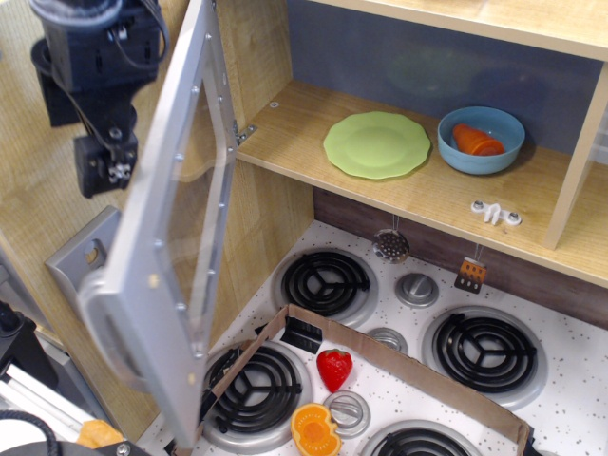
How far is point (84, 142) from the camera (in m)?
0.28
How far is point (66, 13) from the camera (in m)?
0.24
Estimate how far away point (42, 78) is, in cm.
31.4
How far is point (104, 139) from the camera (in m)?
0.27
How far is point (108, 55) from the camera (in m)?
0.27
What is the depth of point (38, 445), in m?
0.27
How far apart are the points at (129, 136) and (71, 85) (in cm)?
3.6
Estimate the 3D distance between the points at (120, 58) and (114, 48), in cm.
0.7
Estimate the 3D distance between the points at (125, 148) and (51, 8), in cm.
7.4
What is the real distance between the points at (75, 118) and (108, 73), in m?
0.08
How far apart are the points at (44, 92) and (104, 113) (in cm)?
7.0
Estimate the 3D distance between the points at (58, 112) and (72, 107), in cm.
0.8
